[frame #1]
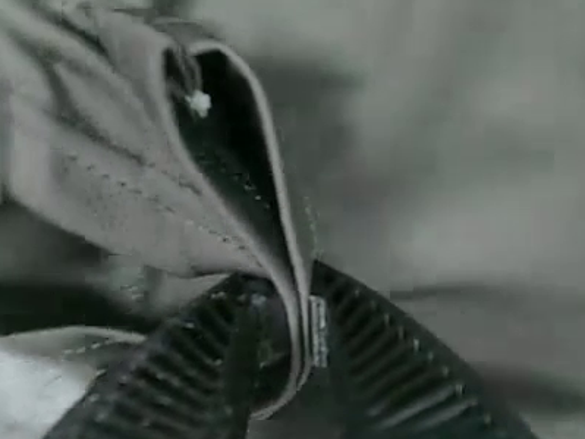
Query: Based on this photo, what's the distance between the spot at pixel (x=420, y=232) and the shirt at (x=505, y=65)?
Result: 3.9 centimeters
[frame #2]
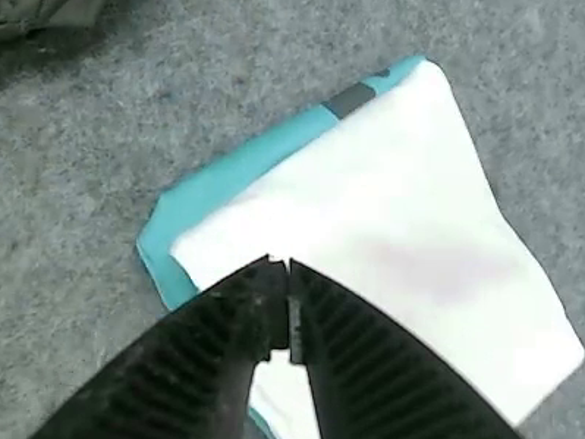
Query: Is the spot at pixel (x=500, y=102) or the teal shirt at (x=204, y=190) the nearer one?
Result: the teal shirt at (x=204, y=190)
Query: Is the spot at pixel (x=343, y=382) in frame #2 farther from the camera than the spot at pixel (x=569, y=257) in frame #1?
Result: no
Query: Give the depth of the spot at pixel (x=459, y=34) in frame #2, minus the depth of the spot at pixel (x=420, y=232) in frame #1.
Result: 16.6 centimeters
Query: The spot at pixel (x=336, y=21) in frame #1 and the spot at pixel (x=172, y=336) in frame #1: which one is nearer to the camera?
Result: the spot at pixel (x=172, y=336) in frame #1
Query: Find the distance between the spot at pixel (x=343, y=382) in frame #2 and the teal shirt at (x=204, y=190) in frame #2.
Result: 17.1 centimeters
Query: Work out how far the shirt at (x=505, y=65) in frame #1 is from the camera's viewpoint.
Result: 12.8 centimeters
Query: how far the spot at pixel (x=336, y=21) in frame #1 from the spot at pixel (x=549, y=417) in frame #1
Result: 9.9 centimeters
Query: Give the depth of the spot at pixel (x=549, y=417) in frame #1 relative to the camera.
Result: 14.9 centimeters
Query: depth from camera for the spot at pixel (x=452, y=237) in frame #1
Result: 14.0 centimeters
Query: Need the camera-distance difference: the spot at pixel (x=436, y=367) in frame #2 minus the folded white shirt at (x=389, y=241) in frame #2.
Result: -16.1 centimeters
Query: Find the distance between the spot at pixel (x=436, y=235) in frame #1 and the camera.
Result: 14.0 centimeters
